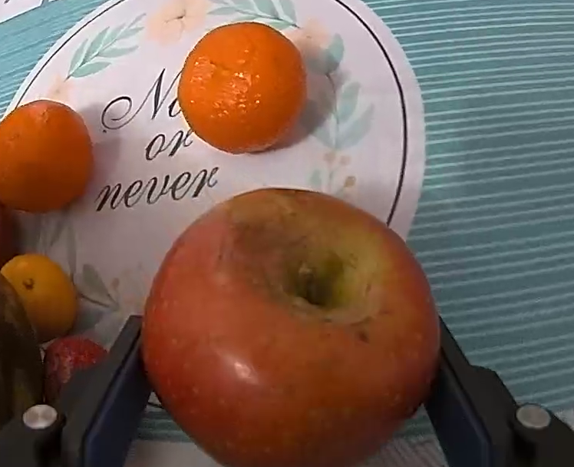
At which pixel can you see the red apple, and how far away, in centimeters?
(291, 335), 7.8 centimeters

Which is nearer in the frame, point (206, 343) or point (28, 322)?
point (206, 343)

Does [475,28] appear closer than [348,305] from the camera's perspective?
No

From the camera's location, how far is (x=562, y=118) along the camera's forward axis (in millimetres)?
149

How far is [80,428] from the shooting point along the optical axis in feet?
0.24

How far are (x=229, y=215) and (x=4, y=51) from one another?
9.17 inches

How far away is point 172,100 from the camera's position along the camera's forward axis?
18.8 cm

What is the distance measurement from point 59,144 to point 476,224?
0.15 m

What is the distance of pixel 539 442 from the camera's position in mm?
68

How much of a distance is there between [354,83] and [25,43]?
194 millimetres

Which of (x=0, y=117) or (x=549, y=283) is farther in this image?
(x=0, y=117)

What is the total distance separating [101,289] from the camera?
16.8 centimetres

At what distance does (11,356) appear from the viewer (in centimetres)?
11.6

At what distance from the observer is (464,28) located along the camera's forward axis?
169 mm

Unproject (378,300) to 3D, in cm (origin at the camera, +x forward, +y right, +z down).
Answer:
(8.5, 1.7, 1.3)

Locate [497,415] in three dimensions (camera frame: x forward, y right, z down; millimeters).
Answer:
(77, 39, 35)

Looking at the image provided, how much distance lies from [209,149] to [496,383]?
0.432 feet

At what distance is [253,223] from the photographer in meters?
0.09

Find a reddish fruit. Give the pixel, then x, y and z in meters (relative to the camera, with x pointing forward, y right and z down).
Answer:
(73, 353), at (0.134, -0.067, 0.039)
